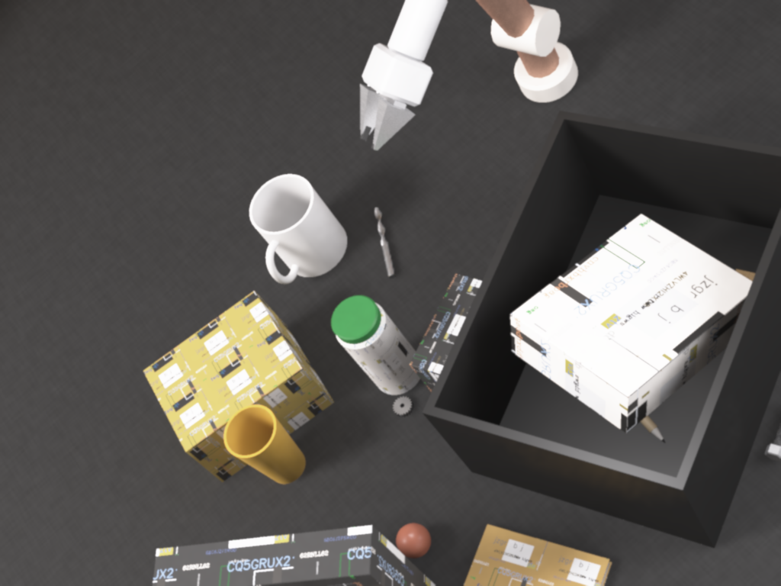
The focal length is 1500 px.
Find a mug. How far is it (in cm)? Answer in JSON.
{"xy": [303, 240], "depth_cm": 190.6}
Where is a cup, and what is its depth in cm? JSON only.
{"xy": [255, 435], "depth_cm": 181.8}
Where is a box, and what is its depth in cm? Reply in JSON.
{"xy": [631, 321], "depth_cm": 159.1}
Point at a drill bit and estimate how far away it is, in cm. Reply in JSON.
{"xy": [384, 245], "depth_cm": 194.5}
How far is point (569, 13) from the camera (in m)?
2.033
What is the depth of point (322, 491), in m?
1.813
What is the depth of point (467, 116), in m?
2.011
